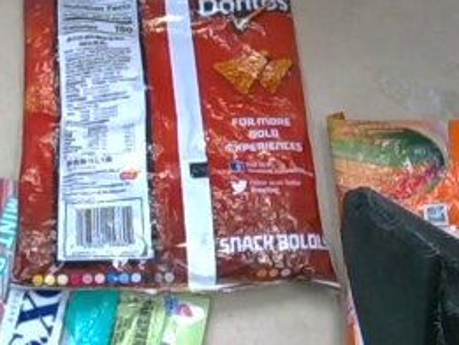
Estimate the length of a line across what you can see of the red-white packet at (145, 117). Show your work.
Physical span ≈ 17.1 cm
Endpoints: (23, 115), (306, 120)
Apparent span = √((306 − 23)² + (120 − 115)²) = 283 px
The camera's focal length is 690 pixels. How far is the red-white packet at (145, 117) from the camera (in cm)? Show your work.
Distance = focal length × physical span / apparent span = 690 × 17.1 / 283 = 41.7 cm
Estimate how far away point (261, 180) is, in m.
0.389
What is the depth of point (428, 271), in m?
0.102
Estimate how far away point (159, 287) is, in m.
0.369
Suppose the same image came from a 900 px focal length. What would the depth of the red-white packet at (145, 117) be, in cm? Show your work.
Distance = focal length × physical span / apparent span = 900 × 17.1 / 283 = 54.4 cm
